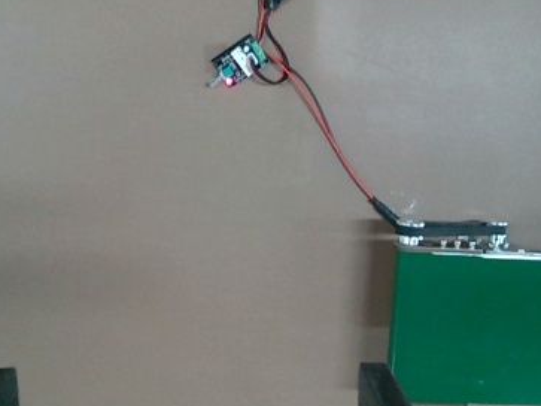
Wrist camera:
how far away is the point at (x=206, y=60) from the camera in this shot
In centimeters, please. Looking through the camera, the point at (x=206, y=60) is about 58.6 centimeters away.
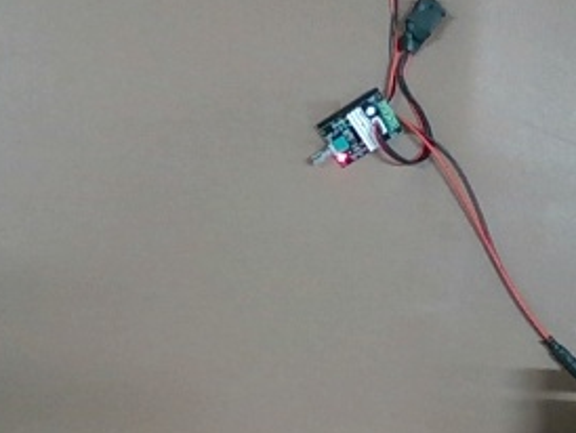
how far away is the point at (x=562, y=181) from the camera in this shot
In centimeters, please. Looking through the camera, the point at (x=562, y=181) is about 57.6 centimeters away.
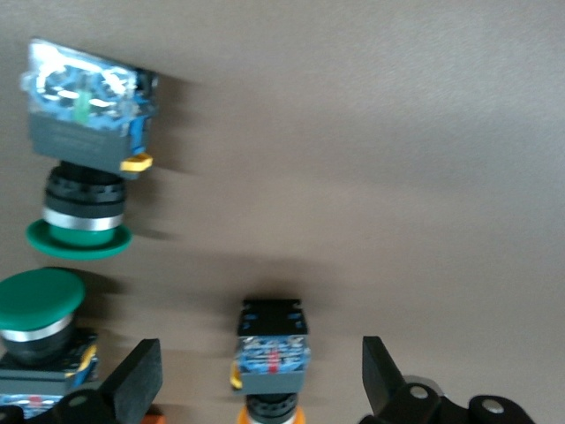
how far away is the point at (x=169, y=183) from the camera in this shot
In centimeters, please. Looking through the camera, the point at (x=169, y=183) is about 16.0 centimeters away.
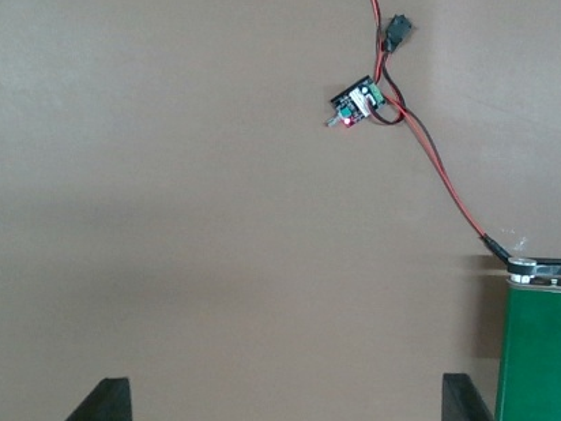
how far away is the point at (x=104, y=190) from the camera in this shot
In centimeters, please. Looking through the camera, the point at (x=104, y=190) is about 58.9 centimeters away.
